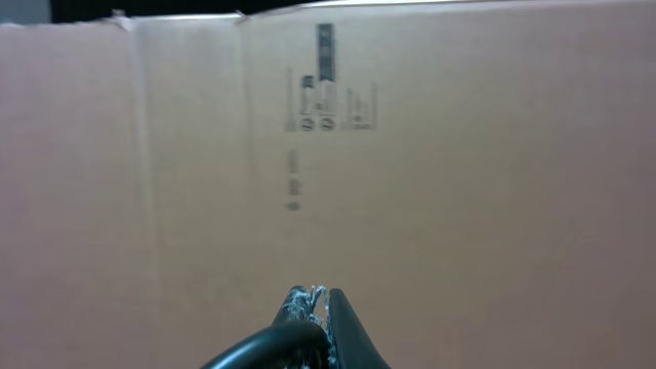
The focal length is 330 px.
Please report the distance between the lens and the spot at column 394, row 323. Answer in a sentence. Relative to the camera, the spot at column 394, row 323 sits at a depth of 428 millimeters.
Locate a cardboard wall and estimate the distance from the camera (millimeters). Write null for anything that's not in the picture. column 461, row 154, 399 millimeters
